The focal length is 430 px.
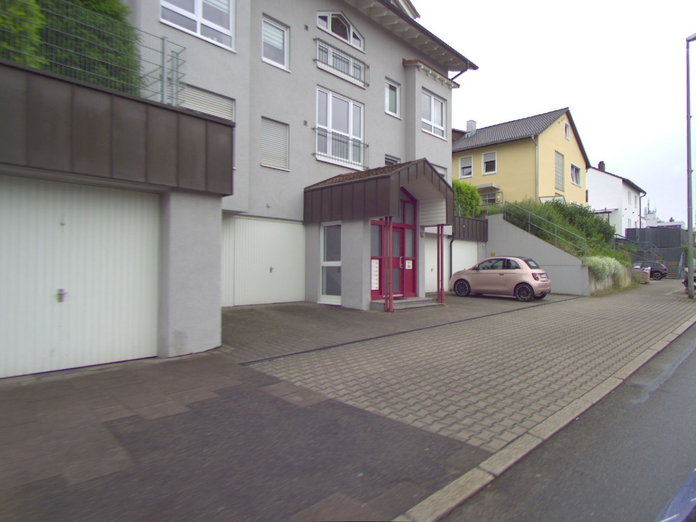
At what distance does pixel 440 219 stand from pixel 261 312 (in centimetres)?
587

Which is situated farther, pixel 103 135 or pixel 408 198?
pixel 408 198

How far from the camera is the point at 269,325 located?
8.68 metres

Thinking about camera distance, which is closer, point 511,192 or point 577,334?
point 577,334

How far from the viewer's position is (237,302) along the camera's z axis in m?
11.4

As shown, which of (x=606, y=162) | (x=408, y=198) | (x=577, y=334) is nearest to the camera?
(x=577, y=334)

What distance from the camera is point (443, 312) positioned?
1103cm

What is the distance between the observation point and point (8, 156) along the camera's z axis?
4869 mm

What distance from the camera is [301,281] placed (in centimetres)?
1297

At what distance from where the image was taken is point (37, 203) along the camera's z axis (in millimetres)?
5497

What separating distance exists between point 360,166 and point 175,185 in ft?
30.8

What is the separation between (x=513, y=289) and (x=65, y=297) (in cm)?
1308

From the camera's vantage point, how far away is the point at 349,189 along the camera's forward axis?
11.7 metres

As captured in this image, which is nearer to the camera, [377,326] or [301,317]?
[377,326]

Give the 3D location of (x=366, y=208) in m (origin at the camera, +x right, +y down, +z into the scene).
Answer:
(0.49, -1.32, 11.18)

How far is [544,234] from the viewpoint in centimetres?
1919

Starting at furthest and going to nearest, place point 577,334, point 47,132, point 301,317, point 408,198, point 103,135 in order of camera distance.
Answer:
point 408,198, point 301,317, point 577,334, point 103,135, point 47,132

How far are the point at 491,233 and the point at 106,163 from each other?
725 inches

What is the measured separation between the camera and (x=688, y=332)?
8.61 m

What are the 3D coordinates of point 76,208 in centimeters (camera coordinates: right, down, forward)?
(-355, -66, 578)

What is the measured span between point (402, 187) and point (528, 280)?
5491 millimetres

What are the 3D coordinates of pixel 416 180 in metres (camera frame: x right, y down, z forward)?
(1.97, -2.22, 12.31)

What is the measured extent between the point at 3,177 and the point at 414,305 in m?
8.88
